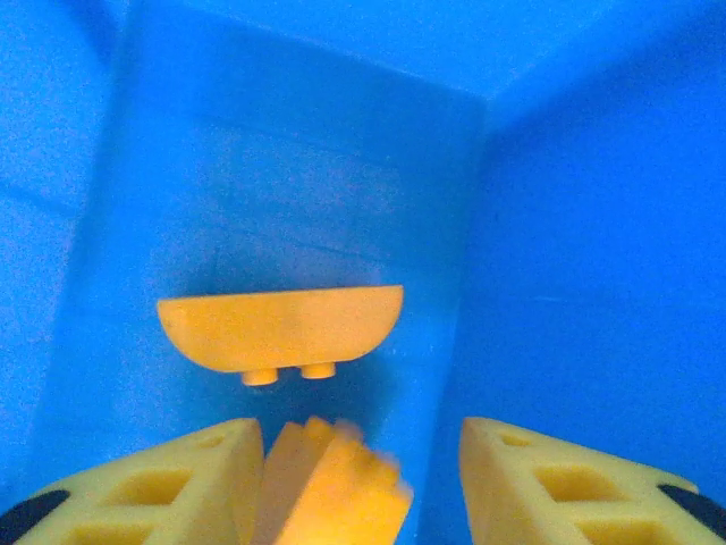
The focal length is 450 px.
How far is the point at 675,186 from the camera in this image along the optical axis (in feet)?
0.282

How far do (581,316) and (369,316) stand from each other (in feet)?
0.170

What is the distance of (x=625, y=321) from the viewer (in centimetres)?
9.2

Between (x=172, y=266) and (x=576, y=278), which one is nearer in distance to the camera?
(x=576, y=278)

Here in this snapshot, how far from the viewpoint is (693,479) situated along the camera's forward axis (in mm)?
73

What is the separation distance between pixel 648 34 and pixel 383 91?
8.0 centimetres

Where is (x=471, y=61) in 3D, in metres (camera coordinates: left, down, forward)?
(-0.037, -0.068, 0.142)

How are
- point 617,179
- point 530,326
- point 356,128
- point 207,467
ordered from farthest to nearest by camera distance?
point 356,128, point 530,326, point 617,179, point 207,467

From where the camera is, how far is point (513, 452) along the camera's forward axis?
73 millimetres

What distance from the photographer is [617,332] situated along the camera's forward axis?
0.093 m

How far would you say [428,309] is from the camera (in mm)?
158

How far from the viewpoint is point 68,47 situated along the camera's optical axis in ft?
0.362

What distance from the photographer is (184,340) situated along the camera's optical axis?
0.354ft

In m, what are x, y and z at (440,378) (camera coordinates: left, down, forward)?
(-0.030, 0.037, 0.158)

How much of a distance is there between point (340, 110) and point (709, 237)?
111mm

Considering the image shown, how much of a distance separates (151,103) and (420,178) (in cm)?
9.1

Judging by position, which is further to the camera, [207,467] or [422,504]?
[422,504]
